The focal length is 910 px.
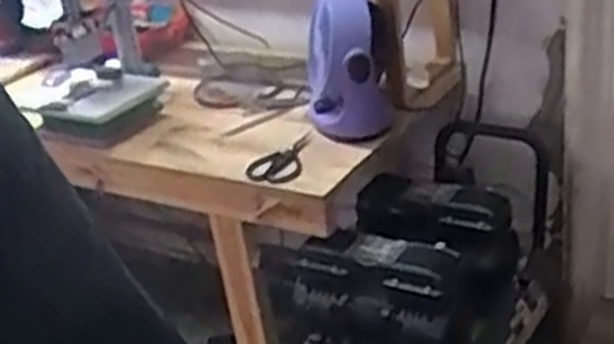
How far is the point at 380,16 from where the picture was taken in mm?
1668

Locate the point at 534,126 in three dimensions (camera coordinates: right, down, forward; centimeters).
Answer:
(47.6, -9.6, 188.7)

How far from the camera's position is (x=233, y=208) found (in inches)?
61.58

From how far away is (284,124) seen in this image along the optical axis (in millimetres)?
1732

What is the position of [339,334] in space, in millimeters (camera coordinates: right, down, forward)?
(57, 281, 1562)

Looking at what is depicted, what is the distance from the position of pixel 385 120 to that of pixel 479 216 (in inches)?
9.24

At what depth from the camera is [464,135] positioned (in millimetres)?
1874

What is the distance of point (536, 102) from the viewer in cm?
184.7

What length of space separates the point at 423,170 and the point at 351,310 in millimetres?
589

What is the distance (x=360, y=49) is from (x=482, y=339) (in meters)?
0.584

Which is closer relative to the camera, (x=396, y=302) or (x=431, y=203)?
(x=396, y=302)

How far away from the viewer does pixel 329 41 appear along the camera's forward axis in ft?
5.257

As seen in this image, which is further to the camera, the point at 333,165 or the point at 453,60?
the point at 453,60

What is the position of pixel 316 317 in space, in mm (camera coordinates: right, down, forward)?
(16, 256, 1587)

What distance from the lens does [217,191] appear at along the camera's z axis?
1578mm

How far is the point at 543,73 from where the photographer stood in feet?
5.906

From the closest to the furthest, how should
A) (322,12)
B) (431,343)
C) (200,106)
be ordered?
(431,343) → (322,12) → (200,106)

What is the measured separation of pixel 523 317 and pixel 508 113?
43.6 centimetres

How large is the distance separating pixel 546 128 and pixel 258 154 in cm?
63.7

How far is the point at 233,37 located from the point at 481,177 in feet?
2.173

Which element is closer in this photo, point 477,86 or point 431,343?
point 431,343

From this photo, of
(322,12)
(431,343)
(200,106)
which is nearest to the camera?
(431,343)

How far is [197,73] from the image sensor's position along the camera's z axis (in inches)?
80.27
